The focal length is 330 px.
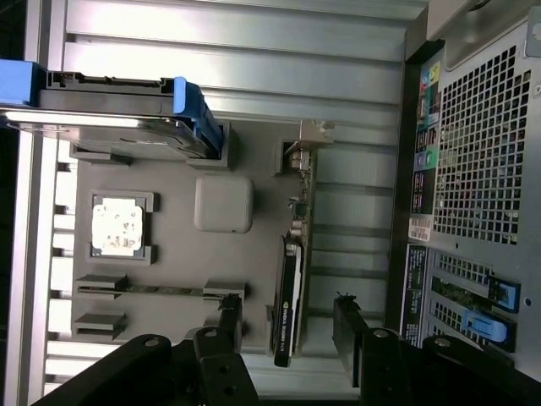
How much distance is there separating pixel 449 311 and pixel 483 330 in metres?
0.08

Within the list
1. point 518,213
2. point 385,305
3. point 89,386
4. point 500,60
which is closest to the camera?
point 89,386

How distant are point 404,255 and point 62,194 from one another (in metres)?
0.32

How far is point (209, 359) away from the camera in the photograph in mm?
88

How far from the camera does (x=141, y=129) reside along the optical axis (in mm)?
163

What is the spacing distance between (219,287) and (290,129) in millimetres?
155

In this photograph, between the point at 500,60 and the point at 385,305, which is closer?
the point at 500,60

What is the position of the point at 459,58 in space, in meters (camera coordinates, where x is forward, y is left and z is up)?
(0.240, -0.138, 0.108)

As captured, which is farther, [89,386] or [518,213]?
[518,213]

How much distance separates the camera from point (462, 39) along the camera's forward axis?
0.25 metres

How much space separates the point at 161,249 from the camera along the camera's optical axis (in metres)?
0.30

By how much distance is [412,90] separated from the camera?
295 millimetres

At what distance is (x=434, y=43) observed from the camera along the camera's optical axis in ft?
0.85

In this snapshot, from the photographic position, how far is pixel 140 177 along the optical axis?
303mm

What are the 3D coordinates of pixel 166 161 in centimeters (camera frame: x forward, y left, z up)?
(30.3, 9.3, 4.1)

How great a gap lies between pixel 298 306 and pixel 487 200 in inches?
5.41

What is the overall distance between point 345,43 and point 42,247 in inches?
13.46

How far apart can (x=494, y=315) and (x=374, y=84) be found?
21.9 centimetres

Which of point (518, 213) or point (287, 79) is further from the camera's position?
point (287, 79)

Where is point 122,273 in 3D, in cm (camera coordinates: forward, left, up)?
(30.3, 13.4, -6.1)

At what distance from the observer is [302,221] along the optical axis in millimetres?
236

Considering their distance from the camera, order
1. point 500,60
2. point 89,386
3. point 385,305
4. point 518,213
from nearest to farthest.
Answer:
1. point 89,386
2. point 518,213
3. point 500,60
4. point 385,305

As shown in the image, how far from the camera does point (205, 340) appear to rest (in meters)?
0.10
